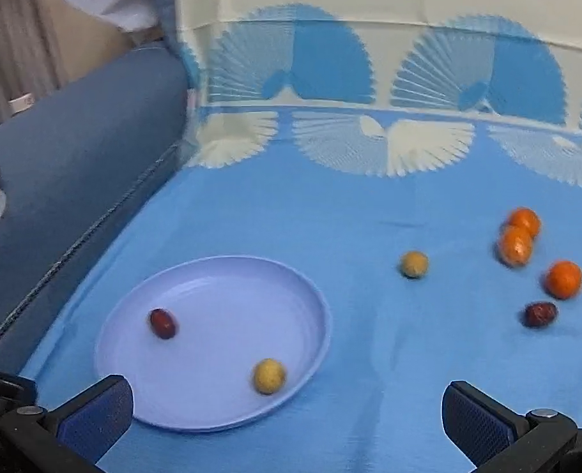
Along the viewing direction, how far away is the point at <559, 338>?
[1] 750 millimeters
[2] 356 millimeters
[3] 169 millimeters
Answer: [2] 356 millimeters
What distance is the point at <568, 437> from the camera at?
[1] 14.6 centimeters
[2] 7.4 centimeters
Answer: [2] 7.4 centimeters
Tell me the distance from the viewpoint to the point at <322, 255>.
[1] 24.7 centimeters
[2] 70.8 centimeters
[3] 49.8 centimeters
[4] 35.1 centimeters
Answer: [3] 49.8 centimeters
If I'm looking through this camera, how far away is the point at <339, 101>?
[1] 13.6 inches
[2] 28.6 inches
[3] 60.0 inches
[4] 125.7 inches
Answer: [2] 28.6 inches
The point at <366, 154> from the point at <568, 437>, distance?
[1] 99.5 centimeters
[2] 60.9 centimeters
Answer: [2] 60.9 centimeters
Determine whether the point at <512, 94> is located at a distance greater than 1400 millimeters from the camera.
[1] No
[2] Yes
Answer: [1] No
